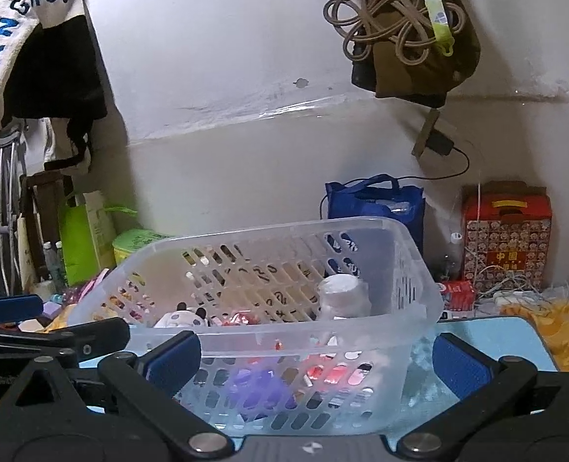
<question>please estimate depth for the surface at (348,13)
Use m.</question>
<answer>About 0.684 m.</answer>
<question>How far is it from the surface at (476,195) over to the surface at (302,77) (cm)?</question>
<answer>About 56.3 cm.</answer>
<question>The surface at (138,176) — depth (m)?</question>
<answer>About 1.171 m.</answer>
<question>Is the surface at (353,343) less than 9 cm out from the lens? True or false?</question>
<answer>False.</answer>
